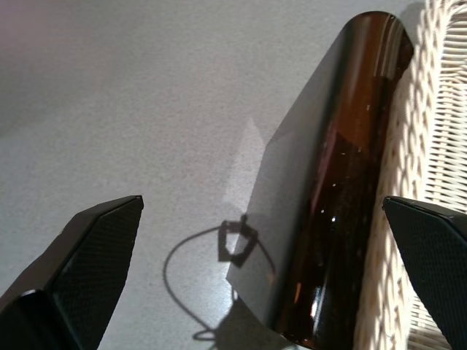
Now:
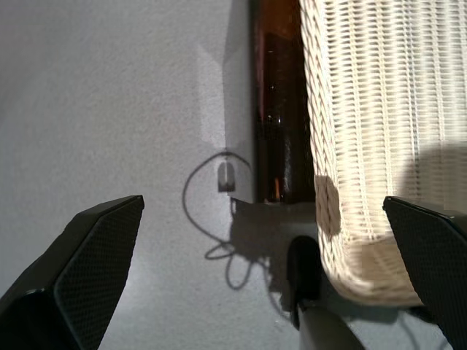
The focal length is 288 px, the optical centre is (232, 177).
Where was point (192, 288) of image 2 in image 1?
out of view
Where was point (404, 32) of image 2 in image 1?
out of view
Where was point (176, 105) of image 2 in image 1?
[207, 165]
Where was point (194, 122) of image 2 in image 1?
[219, 189]
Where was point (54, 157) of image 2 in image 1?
[68, 172]
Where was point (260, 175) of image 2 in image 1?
[284, 291]
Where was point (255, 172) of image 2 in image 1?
[278, 283]
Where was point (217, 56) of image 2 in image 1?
[265, 134]
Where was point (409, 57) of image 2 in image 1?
out of view
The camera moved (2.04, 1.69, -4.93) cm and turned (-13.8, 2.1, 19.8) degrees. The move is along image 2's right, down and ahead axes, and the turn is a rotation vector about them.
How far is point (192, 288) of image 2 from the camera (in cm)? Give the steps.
In image 1: out of view, so can't triangulate
Estimated depth ≈ 61.3 cm
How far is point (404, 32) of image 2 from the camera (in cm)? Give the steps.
In image 1: out of view, so can't triangulate
Estimated depth ≈ 26.7 cm
